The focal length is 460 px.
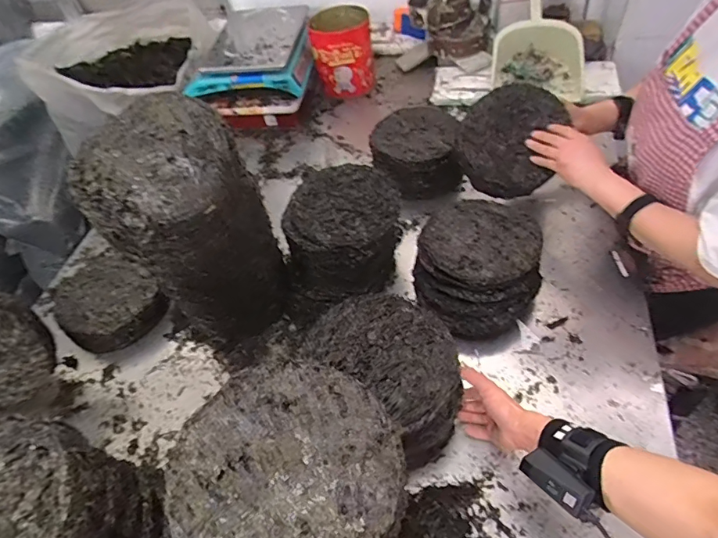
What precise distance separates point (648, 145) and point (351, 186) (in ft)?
1.655

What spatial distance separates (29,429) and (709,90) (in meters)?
0.943

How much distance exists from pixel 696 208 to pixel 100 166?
851 mm

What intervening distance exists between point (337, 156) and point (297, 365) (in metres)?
0.814

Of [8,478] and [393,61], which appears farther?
[393,61]

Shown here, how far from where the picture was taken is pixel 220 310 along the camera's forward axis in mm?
774

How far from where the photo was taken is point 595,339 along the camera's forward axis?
0.778 meters

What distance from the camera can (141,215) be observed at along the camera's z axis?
54.2cm

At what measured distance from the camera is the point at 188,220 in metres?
0.565

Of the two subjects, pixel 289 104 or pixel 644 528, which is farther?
pixel 289 104

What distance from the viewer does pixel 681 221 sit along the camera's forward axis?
2.334ft

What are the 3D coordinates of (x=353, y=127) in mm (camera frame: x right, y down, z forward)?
(-16, -387, 1262)

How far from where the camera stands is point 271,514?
382 millimetres

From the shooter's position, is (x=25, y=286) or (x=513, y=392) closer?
(x=513, y=392)

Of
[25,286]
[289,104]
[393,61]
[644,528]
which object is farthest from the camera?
[25,286]

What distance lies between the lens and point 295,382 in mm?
457

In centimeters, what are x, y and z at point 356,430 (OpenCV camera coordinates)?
(-0.3, 15.0, 42.9)

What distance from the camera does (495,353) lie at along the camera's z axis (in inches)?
31.18

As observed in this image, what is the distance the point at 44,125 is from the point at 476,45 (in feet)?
4.869

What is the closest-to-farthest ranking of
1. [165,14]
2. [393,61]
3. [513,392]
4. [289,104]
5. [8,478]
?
1. [8,478]
2. [513,392]
3. [289,104]
4. [393,61]
5. [165,14]

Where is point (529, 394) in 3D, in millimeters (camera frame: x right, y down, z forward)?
(271, 200, 737)

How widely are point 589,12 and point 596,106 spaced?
56.0 centimetres

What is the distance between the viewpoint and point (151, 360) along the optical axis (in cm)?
86.6
